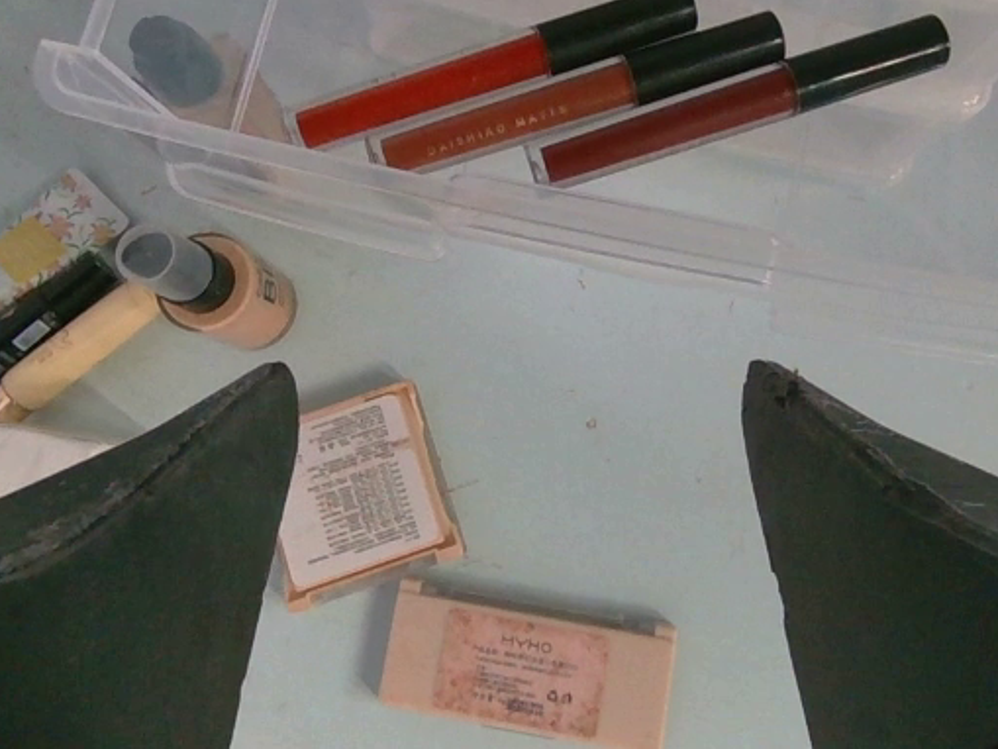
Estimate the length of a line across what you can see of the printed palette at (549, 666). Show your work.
Physical size ≈ 10.5 cm
Opposite edges: (387, 638), (670, 688)
Apparent size = √((670 − 387)² + (688 − 638)²) = 287 px
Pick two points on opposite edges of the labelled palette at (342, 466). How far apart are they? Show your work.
Physical size ≈ 6.7 cm
Opposite edges: (322, 406), (378, 575)
Apparent size = √((378 − 322)² + (575 − 406)²) = 178 px
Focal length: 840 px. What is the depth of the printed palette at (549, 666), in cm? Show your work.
Distance from the camera = focal length × physical size ÷ apparent size = 840 × 10.5 ÷ 287 = 30.7 cm
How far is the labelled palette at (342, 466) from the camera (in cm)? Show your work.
Distance from the camera = focal length × physical size ÷ apparent size = 840 × 6.7 ÷ 178 = 31.6 cm
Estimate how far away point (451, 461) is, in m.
0.333
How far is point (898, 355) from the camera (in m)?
0.337
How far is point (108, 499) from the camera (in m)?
0.088
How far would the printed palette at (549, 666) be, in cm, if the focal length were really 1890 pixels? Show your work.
Distance from the camera = focal length × physical size ÷ apparent size = 1890 × 10.5 ÷ 287 = 69.1 cm
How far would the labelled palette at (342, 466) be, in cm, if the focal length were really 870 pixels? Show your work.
Distance from the camera = focal length × physical size ÷ apparent size = 870 × 6.7 ÷ 178 = 32.7 cm
